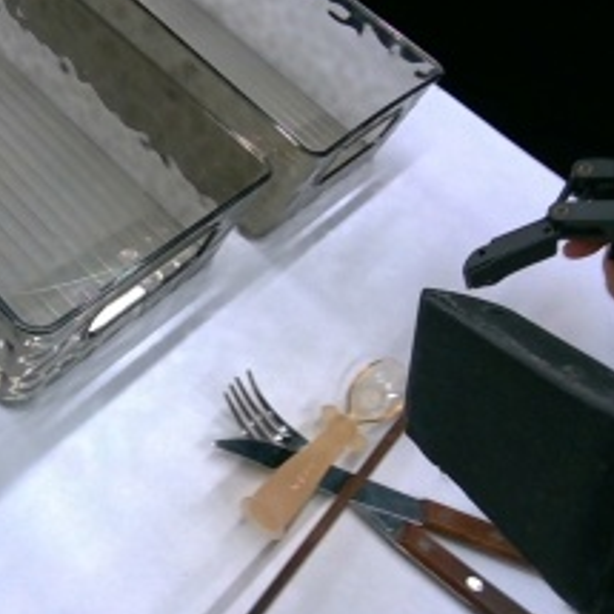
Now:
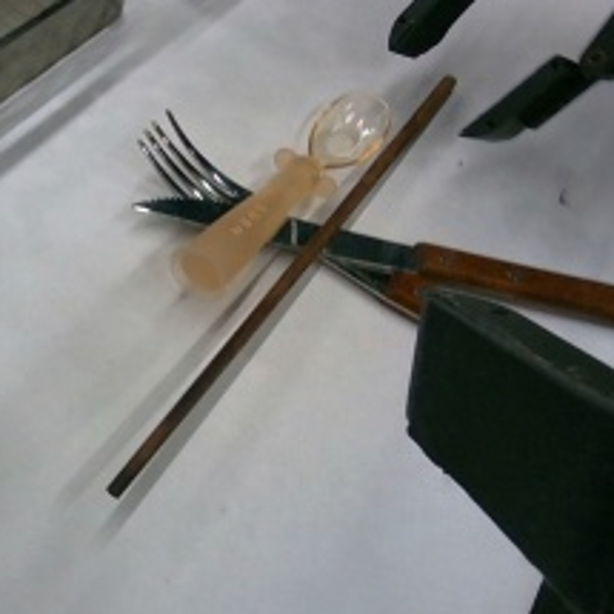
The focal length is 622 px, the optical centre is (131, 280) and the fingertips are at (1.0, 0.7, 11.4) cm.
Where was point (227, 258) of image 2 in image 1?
[285, 508]
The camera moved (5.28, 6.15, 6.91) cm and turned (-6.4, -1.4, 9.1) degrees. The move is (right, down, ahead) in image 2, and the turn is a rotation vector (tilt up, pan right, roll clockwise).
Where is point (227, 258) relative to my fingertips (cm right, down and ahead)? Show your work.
Match in image 1: (285, 508)
Lens distortion: small
With the camera's turn undone = (285, 508) rotated by (6.4, 1.4, -9.1) degrees = (324, 406)
Shift in y = 406 − 258 = 148 px
Pixels from centre = 406 − 280 = 126 px
Depth = (focal length × move down − pixels from centre × move ahead) ÷ shift = (622 × 6.15 − 126 × 6.91) ÷ 148 = (3825.3 − 870.66) ÷ 148 = 2954.64 ÷ 148 = 20.0 cm
Right of the camera = (x − centre x) × depth ÷ focal length = (227 − 131) × 20.0 ÷ 622 = 3.1 cm
Down from the camera = (y − centre y) × depth ÷ focal length = (258 − 280) × 20.0 ÷ 622 = -0.7 cm
From the fingertips = (right, down, depth) − fingertips = (3.1, -0.7, 20.0) − (1.0, 0.7, 11.4) = (2.1, -1.4, 8.6) cm
Would closing now pinch that exact spot? no
